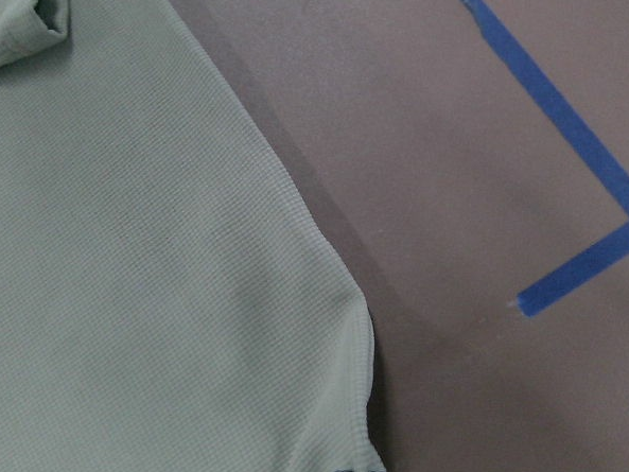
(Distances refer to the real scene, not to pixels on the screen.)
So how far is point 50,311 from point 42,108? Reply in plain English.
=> It's about 98 millimeters.
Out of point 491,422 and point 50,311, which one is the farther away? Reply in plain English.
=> It's point 50,311.
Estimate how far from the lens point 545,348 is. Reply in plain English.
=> Maybe 185 millimeters.
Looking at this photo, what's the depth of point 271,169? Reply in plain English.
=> Approximately 210 millimeters.
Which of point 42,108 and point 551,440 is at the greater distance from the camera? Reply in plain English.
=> Point 42,108 is the more distant one.
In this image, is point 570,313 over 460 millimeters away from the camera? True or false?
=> false
